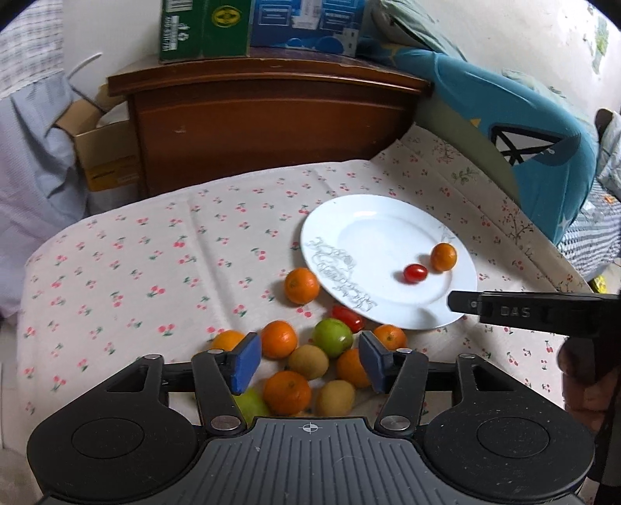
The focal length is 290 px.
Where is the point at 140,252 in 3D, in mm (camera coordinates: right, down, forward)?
(-180, -17, 269)

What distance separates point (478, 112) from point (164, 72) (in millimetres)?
424

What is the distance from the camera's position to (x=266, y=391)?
18.0 centimetres

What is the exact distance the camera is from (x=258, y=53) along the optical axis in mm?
345

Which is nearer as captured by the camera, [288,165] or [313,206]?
[313,206]

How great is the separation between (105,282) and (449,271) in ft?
1.216

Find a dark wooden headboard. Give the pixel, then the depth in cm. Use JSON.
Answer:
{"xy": [268, 116], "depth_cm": 36.8}

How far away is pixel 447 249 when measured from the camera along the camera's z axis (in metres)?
0.290

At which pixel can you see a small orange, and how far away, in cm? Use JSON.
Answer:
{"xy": [443, 256], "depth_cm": 28.9}

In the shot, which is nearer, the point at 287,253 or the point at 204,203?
the point at 287,253

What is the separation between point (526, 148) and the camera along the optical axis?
269 millimetres

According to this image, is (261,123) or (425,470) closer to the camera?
(425,470)

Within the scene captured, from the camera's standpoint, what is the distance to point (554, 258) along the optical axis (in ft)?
0.907

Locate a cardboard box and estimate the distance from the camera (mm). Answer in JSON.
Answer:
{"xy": [104, 155], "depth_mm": 402}

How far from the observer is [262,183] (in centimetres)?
37.6

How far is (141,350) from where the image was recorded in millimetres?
201

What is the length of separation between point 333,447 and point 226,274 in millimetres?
232

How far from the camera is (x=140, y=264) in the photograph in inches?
10.16

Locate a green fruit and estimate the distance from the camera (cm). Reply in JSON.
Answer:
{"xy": [332, 337], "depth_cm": 21.3}

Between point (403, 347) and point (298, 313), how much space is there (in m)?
0.094

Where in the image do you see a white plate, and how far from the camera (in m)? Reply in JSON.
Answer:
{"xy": [369, 225], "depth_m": 0.342}

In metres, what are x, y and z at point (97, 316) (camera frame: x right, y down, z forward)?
(-0.196, 0.043, 0.210)

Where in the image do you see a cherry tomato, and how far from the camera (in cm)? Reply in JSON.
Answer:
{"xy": [415, 272], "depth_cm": 28.2}
